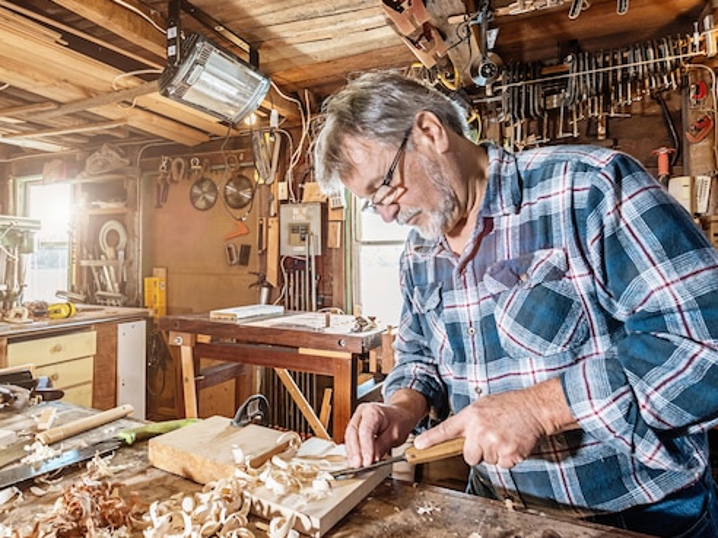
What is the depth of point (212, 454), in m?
1.331
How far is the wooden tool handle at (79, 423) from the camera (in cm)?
159.7
